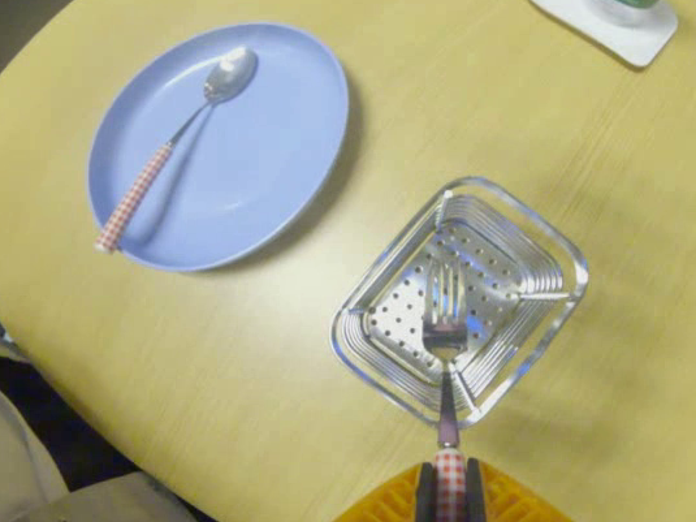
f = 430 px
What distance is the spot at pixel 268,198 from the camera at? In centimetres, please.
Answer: The camera is 28.4 cm from the spot at pixel 268,198.
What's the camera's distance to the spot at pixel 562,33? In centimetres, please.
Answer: It's about 27.3 cm away.
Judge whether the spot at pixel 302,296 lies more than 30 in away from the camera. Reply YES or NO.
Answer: NO
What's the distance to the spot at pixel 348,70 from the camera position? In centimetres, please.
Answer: It's 29.8 cm away.
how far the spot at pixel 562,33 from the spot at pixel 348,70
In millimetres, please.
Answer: They're about 179 mm apart.
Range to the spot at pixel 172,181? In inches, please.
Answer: The spot at pixel 172,181 sits about 12.1 in away.
